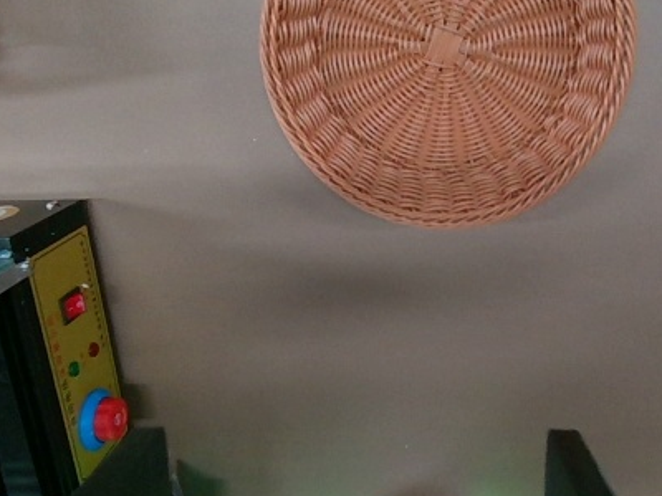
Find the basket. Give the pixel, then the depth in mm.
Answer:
(450, 30), 522 mm

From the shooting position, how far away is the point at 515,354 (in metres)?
0.63

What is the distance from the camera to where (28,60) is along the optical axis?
23.87 inches

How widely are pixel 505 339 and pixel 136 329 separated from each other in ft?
1.23

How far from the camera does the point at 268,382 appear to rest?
0.69m

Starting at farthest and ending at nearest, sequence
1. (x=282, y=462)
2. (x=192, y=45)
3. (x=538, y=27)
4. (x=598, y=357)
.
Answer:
(x=282, y=462), (x=598, y=357), (x=192, y=45), (x=538, y=27)

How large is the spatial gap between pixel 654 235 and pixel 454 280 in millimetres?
192

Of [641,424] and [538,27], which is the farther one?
[641,424]

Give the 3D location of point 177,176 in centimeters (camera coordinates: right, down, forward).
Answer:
(-14.1, -6.8, 62.1)

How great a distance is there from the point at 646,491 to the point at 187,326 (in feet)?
1.70

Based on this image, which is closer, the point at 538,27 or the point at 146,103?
the point at 538,27

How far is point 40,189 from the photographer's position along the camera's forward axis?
0.65m

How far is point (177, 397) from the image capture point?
0.71m

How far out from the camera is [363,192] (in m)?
0.55

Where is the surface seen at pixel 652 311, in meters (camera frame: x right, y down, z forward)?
(0.311, 0.062, 0.589)

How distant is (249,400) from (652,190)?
0.46 meters

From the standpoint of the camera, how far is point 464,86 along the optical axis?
0.54m

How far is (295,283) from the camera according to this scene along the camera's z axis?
25.23 inches
